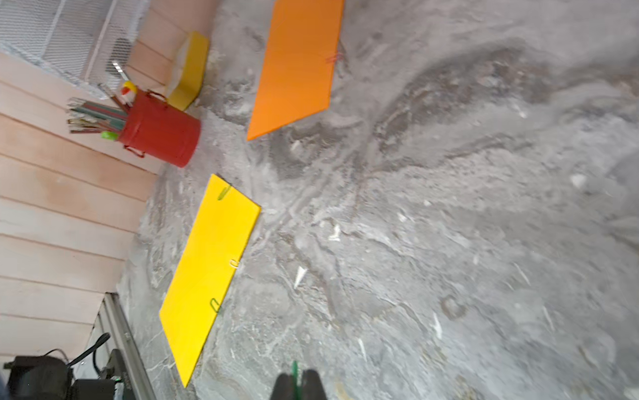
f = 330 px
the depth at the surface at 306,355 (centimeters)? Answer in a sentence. Measured from the camera, the surface at 306,355 is 26.1 centimeters away.
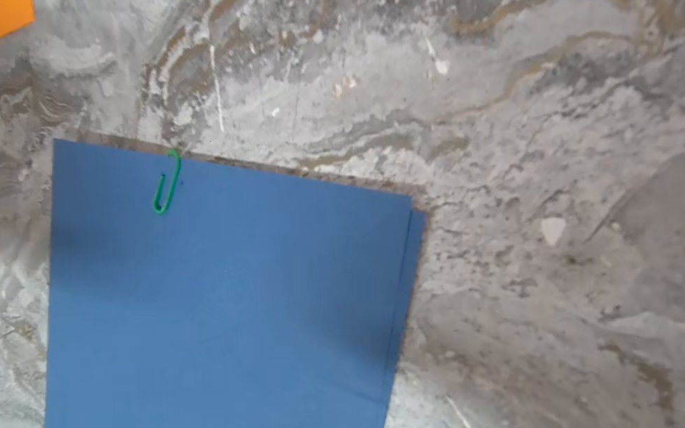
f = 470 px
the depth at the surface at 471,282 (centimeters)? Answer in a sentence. Measured from the camera, the surface at 471,282 is 12.1 centimeters away.
